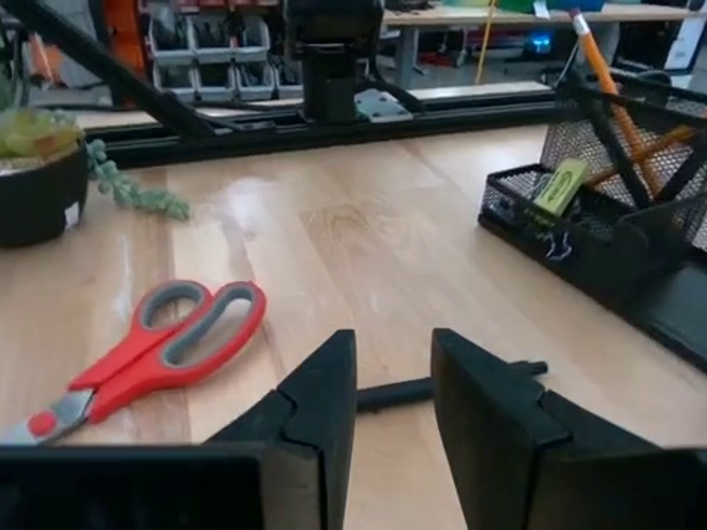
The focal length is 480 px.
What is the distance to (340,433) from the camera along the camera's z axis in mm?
73

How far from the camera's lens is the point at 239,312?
0.862 ft

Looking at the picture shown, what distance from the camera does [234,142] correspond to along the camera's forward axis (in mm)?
451

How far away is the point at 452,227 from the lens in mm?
355

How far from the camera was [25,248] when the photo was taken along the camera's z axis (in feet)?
1.04

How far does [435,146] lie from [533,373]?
1.054 feet

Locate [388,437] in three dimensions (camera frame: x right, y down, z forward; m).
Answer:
(0.014, 0.073, 0.200)

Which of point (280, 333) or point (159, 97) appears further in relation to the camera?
point (159, 97)

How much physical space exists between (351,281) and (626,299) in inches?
6.25

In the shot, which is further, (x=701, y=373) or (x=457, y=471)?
(x=701, y=373)

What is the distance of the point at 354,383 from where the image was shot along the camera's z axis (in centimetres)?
8.7

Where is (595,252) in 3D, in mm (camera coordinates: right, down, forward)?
(142, -7, 281)

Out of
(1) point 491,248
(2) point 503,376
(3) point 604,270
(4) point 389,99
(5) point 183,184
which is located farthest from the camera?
(4) point 389,99

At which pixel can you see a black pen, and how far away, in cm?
(396,395), 21.3 cm

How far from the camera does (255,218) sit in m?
0.36

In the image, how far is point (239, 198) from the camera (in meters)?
0.39

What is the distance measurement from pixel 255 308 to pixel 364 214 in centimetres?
14.8

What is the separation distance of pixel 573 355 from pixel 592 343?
17 mm
